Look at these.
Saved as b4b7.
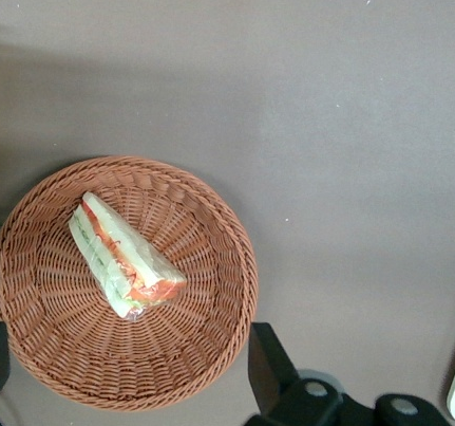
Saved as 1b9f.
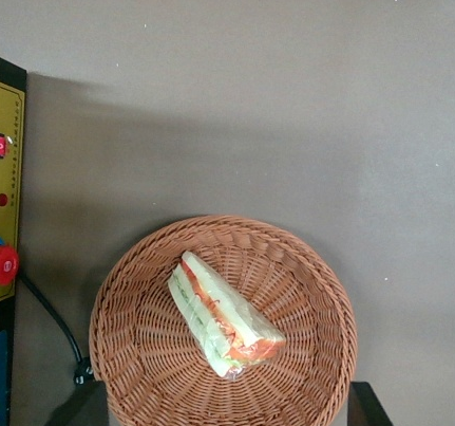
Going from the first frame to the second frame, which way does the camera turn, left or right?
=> Left
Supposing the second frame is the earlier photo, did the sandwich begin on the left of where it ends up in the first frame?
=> No
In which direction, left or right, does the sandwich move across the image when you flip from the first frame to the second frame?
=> Right
